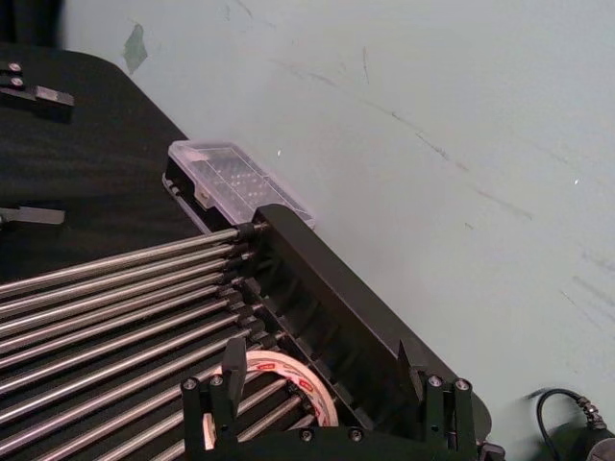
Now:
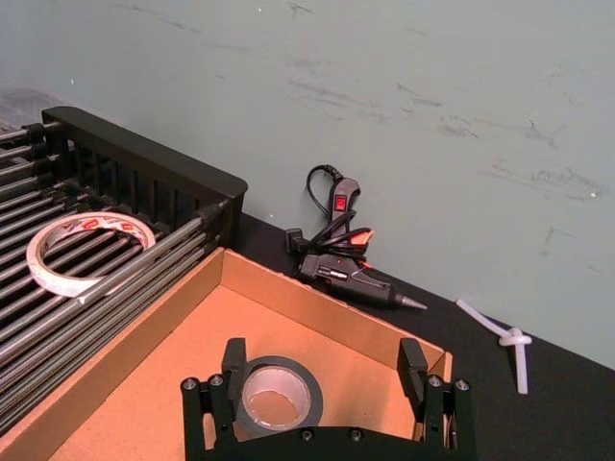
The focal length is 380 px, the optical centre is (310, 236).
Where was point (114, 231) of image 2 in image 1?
[287, 381]
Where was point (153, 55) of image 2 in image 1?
[389, 168]
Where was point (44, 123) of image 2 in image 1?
[255, 223]
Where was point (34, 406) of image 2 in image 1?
out of view
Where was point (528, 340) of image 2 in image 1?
out of view
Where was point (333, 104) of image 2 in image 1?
out of view
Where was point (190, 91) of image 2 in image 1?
[419, 224]
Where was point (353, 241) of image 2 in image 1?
out of view
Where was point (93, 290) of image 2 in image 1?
out of view
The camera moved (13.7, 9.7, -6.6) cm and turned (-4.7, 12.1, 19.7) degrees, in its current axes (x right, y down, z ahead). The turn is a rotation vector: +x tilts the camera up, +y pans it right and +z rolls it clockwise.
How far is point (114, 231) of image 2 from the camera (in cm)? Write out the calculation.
Same point in image 1: (287, 381)
Lens distortion: small
With the camera's turn undone = (287, 381) rotated by (4.7, -12.1, -19.7) degrees = (253, 362)
Parallax in x = 253 - 114 = 139 px
Pixels from centre = 253 - 310 = -57 px
Depth = (focal length * move right - pixels from centre * move ahead) / parallax = (380 * 13.7 - (-57) * (-6.6)) / 139 = (5206 - 376.2) / 139 = 4829.8 / 139 = 34.7 cm
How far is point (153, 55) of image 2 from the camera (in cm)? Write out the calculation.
Same point in image 1: (389, 168)
Lens distortion: small
With the camera's turn undone = (389, 168) rotated by (4.7, -12.1, -19.7) degrees = (277, 128)
Parallax in x = 277 - 153 = 124 px
Pixels from centre = 277 - 310 = -33 px
Depth = (focal length * move right - pixels from centre * move ahead) / parallax = (380 * 13.7 - (-33) * (-6.6)) / 124 = (5206 - 217.8) / 124 = 4988.2 / 124 = 40.2 cm
